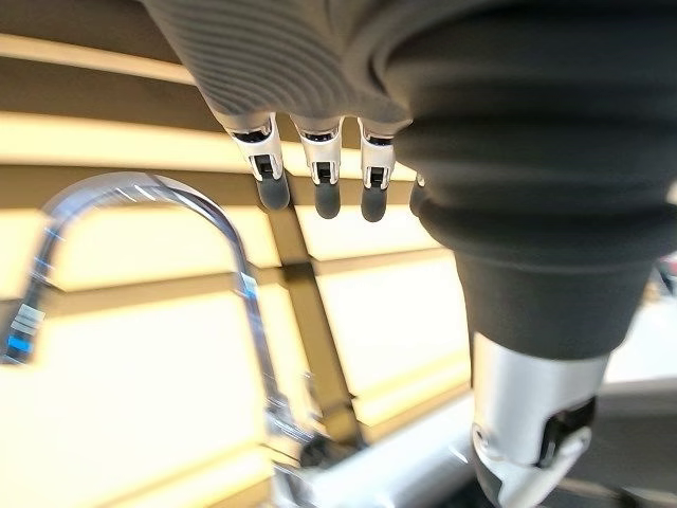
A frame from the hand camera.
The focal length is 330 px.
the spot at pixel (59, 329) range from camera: 11in.
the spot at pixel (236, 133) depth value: 5in.
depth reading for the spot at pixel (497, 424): 4in.
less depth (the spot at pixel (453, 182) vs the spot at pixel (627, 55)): The spot at pixel (627, 55).
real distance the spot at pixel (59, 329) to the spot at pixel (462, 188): 13in.
